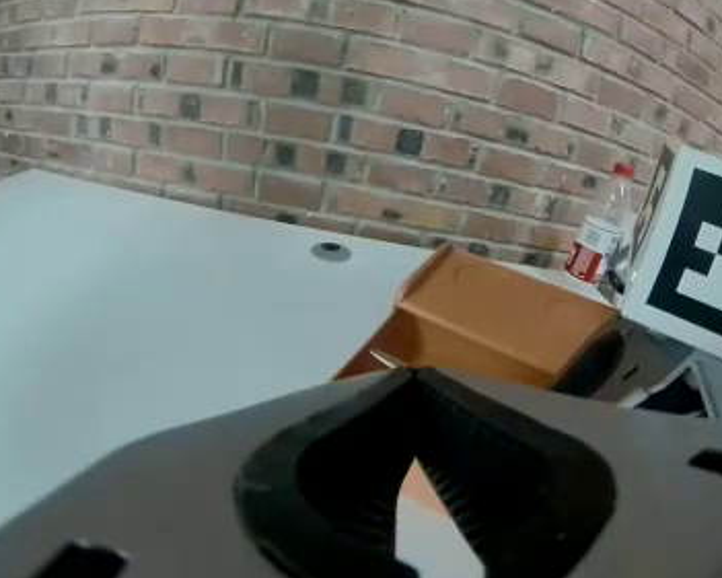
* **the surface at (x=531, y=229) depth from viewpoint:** 20.6 inches
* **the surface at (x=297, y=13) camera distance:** 13.6 inches
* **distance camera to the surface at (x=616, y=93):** 14.2 inches
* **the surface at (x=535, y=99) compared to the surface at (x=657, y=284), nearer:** the surface at (x=657, y=284)
